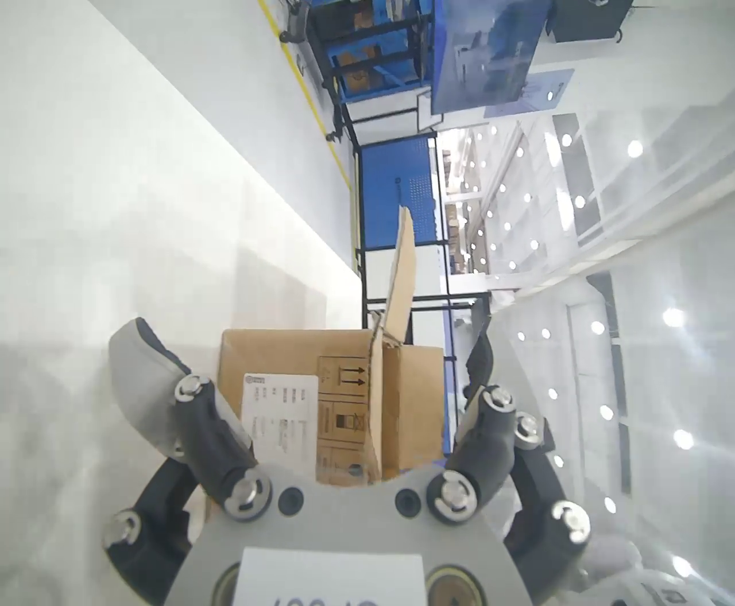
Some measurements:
<question>dist the point at [310, 366] to the point at [635, 525] (cm)? Round it. Leave out the unit.</question>
<answer>588</answer>
<question>the depth at the point at [173, 220] (cm)? Round it. Leave out the unit.</question>
<answer>22</answer>
<question>Hey, which is nearer the camera, the point at [588, 58] or the point at [294, 97]?</question>
<answer>point at [294, 97]</answer>
<question>I want to know how far the point at [635, 525] is from the camera. Report lengths in cm. Round it. Leave out the unit.</question>
<answer>334</answer>
